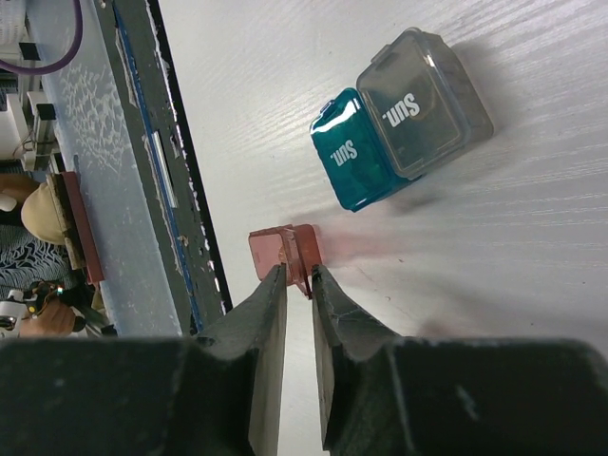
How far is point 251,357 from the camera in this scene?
0.197 feet

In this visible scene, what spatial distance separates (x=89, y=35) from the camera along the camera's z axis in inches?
15.85

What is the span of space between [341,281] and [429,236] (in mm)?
59

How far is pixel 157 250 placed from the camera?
0.40 metres

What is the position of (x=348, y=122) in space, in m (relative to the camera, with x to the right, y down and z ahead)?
(0.016, -0.038, 0.131)

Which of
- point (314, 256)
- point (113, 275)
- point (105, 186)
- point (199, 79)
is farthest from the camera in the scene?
point (113, 275)

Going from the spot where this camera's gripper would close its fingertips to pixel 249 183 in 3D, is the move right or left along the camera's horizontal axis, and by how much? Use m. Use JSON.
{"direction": "left", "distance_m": 0.032}

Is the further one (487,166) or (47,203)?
(47,203)

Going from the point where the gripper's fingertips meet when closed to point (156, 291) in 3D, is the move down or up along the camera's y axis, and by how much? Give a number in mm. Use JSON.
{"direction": "down", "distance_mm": 56}

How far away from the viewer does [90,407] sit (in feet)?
0.10

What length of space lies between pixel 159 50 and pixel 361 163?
9.24 inches

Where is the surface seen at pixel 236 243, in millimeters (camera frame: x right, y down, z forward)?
(-48, 10, 265)

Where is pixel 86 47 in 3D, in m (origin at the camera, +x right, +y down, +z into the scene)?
(-0.249, -0.209, 0.422)

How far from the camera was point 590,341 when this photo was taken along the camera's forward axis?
4.32 inches

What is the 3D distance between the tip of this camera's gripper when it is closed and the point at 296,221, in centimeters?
6.0

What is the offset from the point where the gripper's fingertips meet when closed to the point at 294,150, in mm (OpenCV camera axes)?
(-3, -58, 43)

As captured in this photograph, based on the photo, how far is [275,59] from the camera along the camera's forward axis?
0.19 meters

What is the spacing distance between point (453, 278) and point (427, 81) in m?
0.07

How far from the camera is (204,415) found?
0.04 meters

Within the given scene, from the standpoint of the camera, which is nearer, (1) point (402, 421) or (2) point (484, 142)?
(1) point (402, 421)

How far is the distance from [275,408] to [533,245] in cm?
9.3

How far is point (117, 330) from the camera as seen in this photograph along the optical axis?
0.68 m

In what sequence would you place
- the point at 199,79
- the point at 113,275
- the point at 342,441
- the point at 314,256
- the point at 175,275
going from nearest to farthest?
the point at 342,441, the point at 314,256, the point at 199,79, the point at 175,275, the point at 113,275

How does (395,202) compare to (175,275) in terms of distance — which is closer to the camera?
(395,202)

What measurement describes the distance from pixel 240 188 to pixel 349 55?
0.386ft

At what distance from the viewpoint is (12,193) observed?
946 millimetres

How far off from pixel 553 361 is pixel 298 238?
5.87 inches
